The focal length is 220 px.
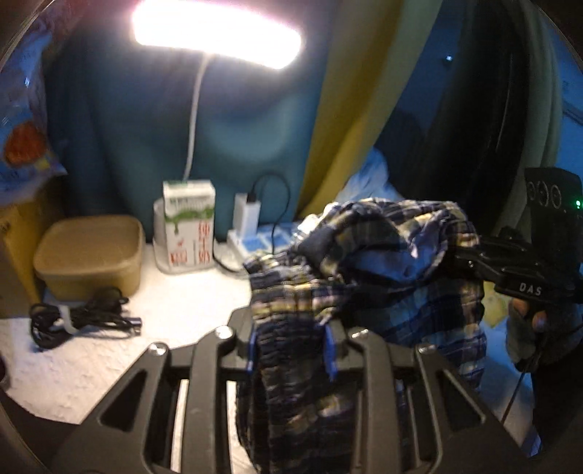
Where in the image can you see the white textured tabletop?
(108,365)

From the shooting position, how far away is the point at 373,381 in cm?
5.8

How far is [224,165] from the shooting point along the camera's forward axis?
0.940ft

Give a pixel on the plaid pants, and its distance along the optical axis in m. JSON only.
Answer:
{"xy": [368, 277], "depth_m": 0.126}

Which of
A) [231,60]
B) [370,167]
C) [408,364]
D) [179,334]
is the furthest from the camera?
[370,167]

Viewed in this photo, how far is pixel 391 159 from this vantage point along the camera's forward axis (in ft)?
3.12

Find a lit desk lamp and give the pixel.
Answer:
(218, 35)

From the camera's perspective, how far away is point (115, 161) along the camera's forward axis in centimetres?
22.2

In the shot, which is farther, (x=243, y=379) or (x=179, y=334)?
(x=179, y=334)

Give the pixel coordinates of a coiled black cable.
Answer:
(80, 320)

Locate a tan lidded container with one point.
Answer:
(90,251)

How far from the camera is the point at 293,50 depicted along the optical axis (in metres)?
0.16

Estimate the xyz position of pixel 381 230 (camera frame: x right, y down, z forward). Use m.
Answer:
(0.052, -0.004, 0.119)

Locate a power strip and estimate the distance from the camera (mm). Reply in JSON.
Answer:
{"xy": [258, 241], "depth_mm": 352}

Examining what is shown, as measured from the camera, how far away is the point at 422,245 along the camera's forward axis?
142mm

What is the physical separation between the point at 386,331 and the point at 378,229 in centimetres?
6.8

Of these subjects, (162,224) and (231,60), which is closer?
(231,60)

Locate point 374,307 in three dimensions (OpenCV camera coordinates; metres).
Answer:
(0.053, 0.044, 0.127)

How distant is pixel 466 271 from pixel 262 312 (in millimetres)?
164

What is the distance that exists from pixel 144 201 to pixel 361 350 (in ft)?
1.07

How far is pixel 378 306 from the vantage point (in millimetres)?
128

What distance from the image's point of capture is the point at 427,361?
6.1 centimetres

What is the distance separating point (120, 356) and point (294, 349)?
19.8 cm
